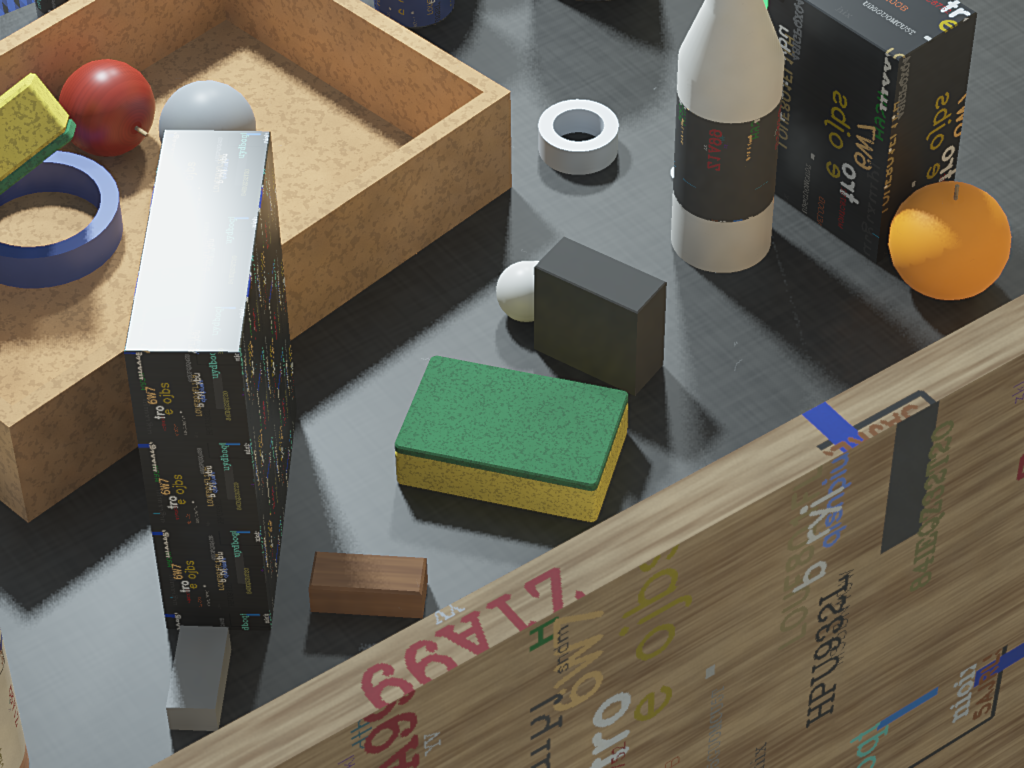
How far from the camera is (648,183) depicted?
170.2cm

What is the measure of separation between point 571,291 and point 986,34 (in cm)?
41.3

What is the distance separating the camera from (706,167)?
159.0 cm

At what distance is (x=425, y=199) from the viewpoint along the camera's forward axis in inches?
64.49

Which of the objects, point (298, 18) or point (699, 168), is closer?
point (699, 168)

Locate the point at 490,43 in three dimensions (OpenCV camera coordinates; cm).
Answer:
(-1.4, -22.1, 180.0)

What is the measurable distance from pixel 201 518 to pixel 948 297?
0.475 m

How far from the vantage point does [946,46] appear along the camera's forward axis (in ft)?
5.135

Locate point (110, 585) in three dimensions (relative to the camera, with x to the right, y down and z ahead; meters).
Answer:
(-0.214, 0.107, 1.478)

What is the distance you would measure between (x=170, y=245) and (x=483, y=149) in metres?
0.340

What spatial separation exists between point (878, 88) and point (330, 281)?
333 millimetres

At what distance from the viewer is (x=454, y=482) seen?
1.511m

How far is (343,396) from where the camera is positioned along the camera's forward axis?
5.168 ft

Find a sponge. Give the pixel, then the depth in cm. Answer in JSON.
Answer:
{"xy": [512, 438], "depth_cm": 150.7}

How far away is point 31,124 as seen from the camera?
62.35 inches

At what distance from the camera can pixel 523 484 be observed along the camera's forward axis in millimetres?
1497

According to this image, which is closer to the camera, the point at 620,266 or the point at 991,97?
the point at 620,266

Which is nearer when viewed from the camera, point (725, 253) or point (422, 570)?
point (422, 570)
